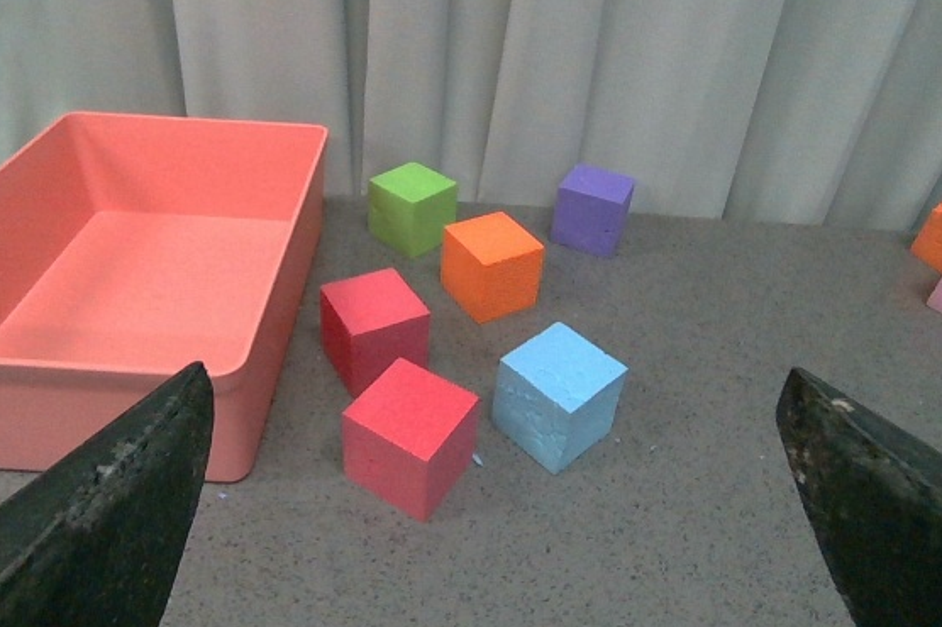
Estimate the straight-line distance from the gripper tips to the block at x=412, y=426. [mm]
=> 291
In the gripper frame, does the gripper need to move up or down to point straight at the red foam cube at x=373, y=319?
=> down
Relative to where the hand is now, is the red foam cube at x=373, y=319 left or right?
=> left
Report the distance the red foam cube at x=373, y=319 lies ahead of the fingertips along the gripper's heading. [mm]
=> 300
